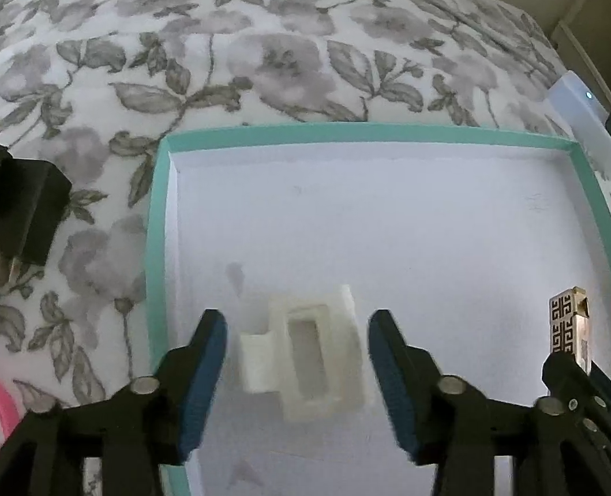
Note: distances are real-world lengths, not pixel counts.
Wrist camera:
The distance of pixel column 583, row 217 from pixel column 318, row 374 is about 23.7 cm.
The camera is separated from pixel column 546, row 112 by 25.9 cm.
By my estimate, pixel column 583, row 217 is 21.4 cm from the camera.
The distance between the camera and pixel column 318, row 374 comes out to 13.4 cm.
Pixel column 131, row 356 lies at a distance from pixel column 270, row 464 of about 8.2 cm.
The range from the camera to pixel column 131, row 356 is 14.9 cm.
